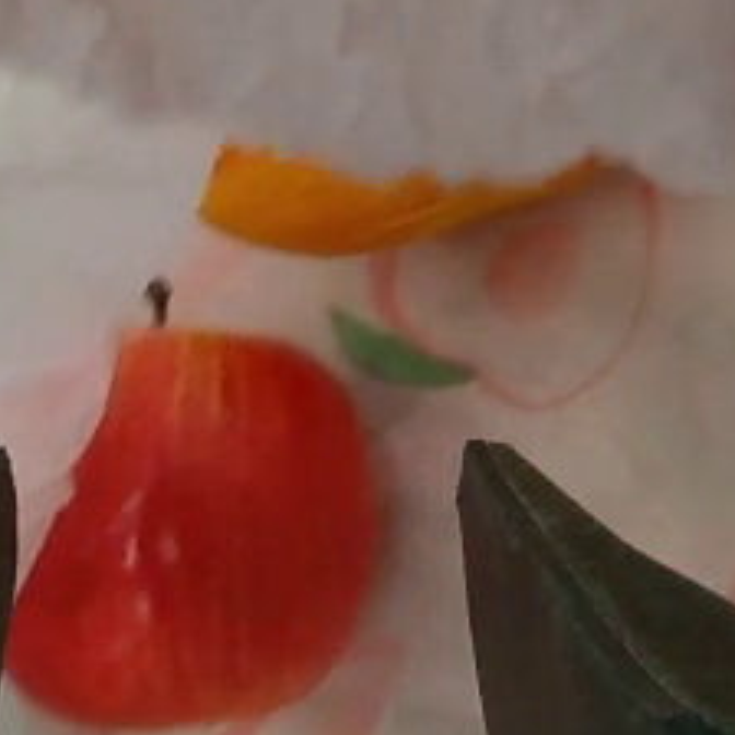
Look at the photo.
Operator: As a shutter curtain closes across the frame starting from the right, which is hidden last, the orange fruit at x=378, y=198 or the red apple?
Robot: The red apple
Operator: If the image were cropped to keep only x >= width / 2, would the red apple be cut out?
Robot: Yes
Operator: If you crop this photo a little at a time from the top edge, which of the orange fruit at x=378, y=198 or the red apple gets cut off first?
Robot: The orange fruit
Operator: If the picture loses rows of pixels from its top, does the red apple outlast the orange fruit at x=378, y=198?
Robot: Yes
